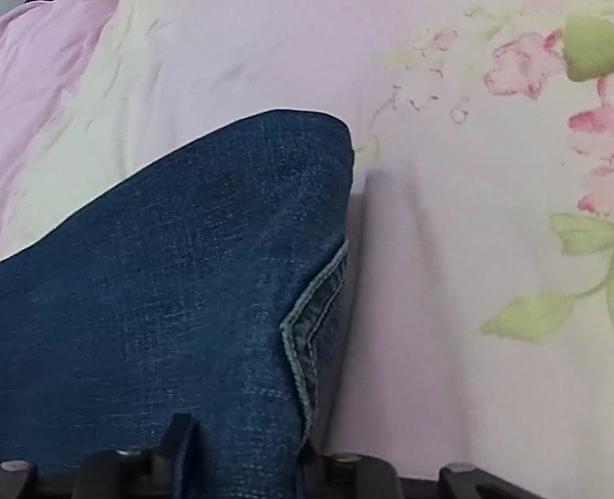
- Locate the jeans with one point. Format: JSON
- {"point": [176, 271]}
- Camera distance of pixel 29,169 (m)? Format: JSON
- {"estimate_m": 0.520}
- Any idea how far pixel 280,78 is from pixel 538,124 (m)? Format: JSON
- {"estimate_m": 0.160}
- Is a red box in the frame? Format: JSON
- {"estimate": false}
